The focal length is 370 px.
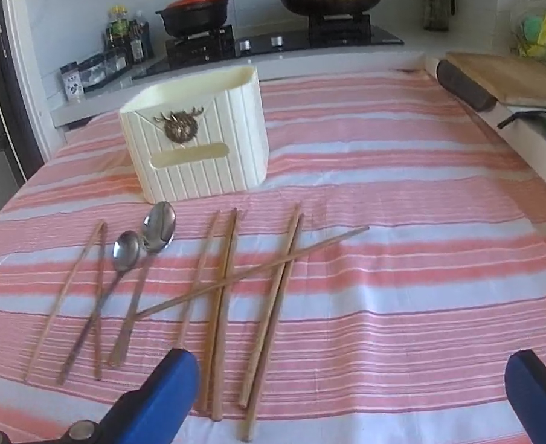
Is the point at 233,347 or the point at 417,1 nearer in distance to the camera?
the point at 233,347

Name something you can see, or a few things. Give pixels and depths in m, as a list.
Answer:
- cream ribbed holder (197,141): 0.407 m

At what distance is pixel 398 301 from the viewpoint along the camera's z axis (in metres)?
0.27

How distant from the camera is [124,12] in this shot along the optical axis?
1.20m

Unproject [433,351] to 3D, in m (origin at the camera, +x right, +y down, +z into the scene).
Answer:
(0.108, 0.090, 0.228)

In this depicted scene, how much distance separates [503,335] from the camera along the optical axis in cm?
22.1

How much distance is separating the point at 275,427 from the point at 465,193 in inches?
12.33

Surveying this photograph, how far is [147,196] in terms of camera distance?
458mm

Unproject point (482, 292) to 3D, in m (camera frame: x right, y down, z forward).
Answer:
(0.165, 0.056, 0.258)

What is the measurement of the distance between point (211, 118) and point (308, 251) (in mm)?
181

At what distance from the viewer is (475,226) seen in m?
0.32

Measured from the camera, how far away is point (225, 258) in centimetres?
34.8

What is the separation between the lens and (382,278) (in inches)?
11.57

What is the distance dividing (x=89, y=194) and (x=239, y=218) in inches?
11.13

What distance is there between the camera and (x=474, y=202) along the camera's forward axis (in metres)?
0.35

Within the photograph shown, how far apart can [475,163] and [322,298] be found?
285mm

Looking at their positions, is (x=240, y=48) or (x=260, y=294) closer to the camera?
(x=260, y=294)

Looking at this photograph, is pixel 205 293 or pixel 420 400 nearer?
pixel 420 400
